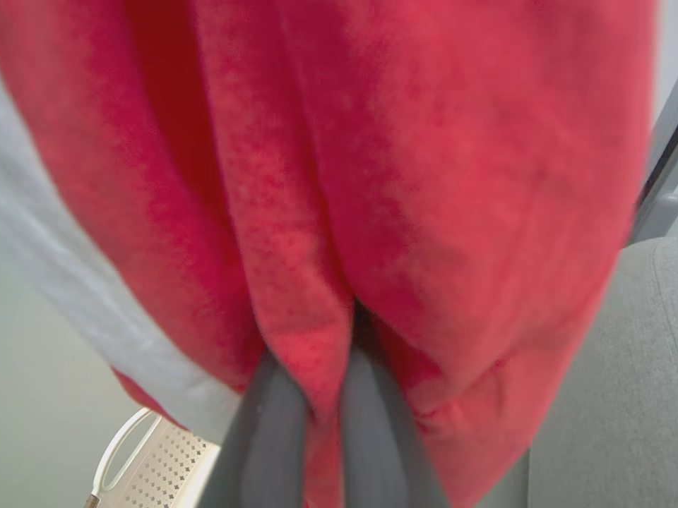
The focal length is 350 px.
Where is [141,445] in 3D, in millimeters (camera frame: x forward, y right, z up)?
(403, -239, -232)

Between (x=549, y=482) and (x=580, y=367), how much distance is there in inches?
4.29

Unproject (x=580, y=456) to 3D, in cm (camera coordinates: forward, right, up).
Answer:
(27.8, 19.6, -16.4)

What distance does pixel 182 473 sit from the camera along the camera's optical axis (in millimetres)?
473

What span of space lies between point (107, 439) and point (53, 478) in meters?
0.088

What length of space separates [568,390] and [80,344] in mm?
820

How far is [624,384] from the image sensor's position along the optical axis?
26.3 centimetres

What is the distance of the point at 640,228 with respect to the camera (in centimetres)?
59.2

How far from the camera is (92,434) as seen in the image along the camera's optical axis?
0.541 meters

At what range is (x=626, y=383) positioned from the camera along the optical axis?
0.263 meters

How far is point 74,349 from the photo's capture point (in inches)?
26.18

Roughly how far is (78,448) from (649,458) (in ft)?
2.340

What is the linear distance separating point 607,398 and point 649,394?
0.115 ft

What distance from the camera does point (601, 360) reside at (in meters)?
0.300

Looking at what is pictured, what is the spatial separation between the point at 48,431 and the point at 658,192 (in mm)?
1079

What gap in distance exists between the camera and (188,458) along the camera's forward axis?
47.9 centimetres

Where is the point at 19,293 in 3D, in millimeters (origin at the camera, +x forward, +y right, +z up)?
(780, -769, -96)

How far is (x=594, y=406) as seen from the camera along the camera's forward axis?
284 mm
